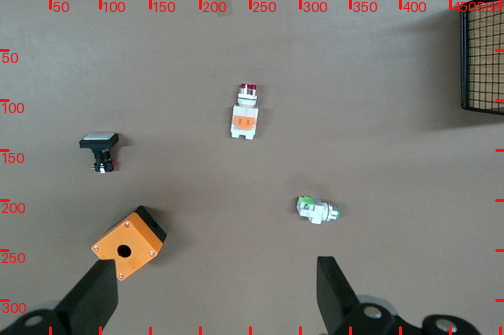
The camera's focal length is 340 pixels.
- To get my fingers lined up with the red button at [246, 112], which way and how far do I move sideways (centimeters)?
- right by 1.8 centimetres
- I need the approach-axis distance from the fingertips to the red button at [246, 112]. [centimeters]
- 34.6 centimetres
